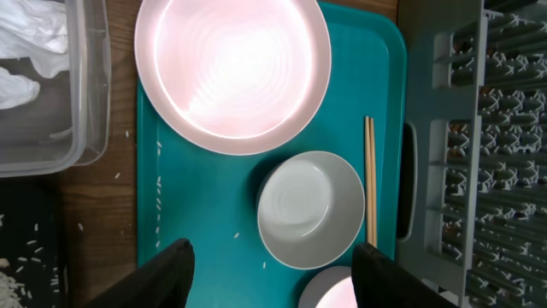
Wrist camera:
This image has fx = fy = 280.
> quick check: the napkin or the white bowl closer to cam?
The napkin is closer to the camera.
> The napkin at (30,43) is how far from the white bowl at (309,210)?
~292 millimeters
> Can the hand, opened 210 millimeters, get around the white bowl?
yep
